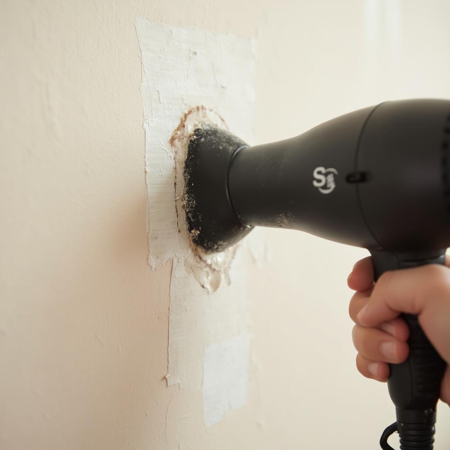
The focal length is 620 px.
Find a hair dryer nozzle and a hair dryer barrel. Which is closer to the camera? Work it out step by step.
Hair dryer nozzle: pixel (211, 189), depth ≈ 46.3 cm
Hair dryer barrel: pixel (305, 182), depth ≈ 39.8 cm
Depths: 39.8 < 46.3
Closer to the camera: hair dryer barrel
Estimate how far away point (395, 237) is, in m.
0.37
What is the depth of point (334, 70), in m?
0.62
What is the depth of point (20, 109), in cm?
39.1
